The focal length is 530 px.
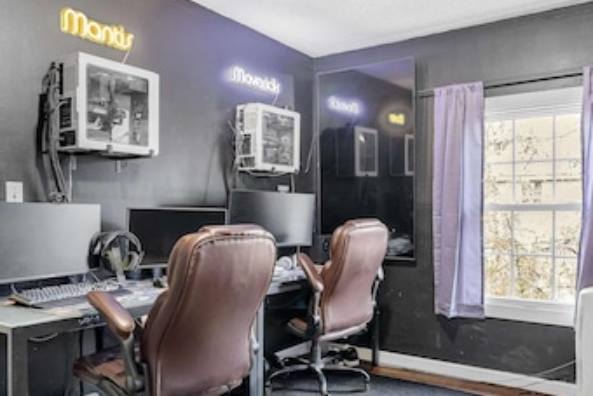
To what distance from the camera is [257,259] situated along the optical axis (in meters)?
2.22

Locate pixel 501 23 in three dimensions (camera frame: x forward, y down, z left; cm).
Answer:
(392, -128, -151)

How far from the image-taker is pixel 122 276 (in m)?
2.98

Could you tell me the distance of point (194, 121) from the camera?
12.2ft

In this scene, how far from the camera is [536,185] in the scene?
12.7ft

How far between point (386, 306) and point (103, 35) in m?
2.88

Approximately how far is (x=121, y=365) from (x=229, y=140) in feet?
6.57

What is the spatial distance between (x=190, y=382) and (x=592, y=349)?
7.98 feet

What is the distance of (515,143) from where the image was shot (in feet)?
13.0

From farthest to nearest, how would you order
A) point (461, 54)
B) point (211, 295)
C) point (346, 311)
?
point (461, 54)
point (346, 311)
point (211, 295)

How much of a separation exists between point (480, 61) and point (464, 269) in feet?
5.11

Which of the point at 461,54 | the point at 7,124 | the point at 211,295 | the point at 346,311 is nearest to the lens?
the point at 211,295

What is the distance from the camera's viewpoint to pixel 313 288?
3359 mm

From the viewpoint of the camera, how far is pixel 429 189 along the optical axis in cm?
422

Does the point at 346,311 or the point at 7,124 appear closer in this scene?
the point at 7,124

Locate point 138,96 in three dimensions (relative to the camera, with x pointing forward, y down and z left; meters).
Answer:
(3.03, -0.56, 0.88)

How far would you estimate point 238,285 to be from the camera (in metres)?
2.18

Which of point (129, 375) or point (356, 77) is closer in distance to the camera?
point (129, 375)

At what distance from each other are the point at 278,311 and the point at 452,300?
1368 millimetres

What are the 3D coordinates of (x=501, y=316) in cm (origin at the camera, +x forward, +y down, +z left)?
(384, 87, -150)

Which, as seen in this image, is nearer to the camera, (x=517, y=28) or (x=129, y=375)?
(x=129, y=375)

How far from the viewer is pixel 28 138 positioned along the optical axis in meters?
2.77

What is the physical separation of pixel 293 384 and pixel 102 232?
68.8 inches
